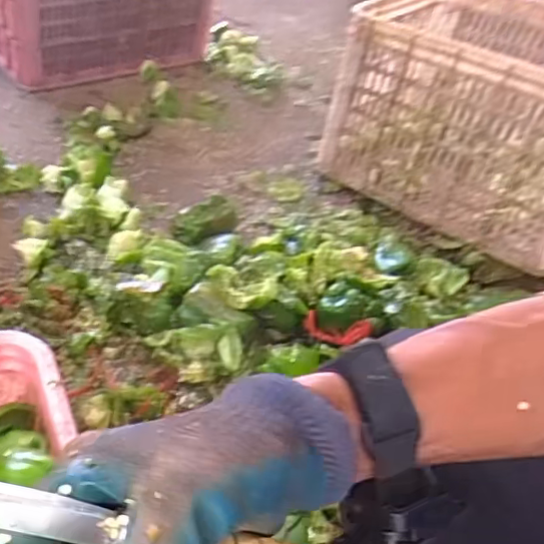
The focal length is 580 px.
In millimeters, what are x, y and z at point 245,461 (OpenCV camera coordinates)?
(-9, 68, 203)

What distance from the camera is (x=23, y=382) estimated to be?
49.7 centimetres

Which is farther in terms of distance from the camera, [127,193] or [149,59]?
[149,59]

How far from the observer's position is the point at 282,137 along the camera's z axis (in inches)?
57.06

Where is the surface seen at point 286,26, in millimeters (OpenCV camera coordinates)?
(3, -668, 1908)

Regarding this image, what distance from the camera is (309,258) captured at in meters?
0.990

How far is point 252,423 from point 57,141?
1186mm

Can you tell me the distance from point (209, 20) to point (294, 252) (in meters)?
0.860

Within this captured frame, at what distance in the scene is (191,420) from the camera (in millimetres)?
216

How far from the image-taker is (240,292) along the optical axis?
3.019ft

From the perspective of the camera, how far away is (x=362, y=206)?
1.289 metres

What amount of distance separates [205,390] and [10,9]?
1.012 m

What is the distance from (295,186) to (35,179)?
523mm

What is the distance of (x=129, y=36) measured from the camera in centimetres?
146.3

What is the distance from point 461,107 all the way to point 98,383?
756 millimetres

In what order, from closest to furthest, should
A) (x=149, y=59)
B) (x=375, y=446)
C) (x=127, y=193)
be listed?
(x=375, y=446) → (x=127, y=193) → (x=149, y=59)

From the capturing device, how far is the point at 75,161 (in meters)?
1.151

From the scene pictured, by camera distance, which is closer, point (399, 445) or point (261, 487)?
point (261, 487)

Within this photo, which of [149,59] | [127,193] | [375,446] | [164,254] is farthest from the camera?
[149,59]

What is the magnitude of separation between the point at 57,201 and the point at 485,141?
0.745 metres

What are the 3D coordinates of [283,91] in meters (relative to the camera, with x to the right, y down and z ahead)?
(0.000, -0.419, 1.603)

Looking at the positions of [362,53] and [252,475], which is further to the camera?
[362,53]

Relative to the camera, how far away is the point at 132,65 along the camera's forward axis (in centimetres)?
149.9
